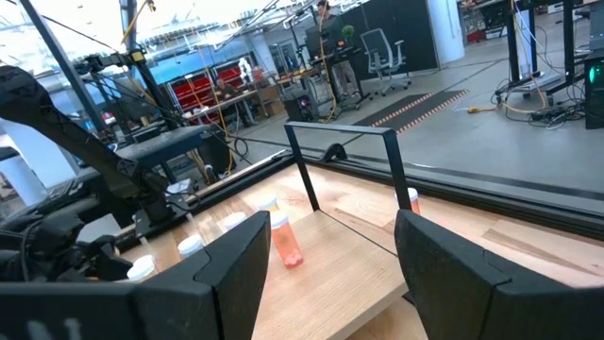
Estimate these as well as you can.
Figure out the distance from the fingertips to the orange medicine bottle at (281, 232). approximately 0.251 meters
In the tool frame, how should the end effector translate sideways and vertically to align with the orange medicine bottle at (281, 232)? 0.038 meters to the left, 0.134 meters down
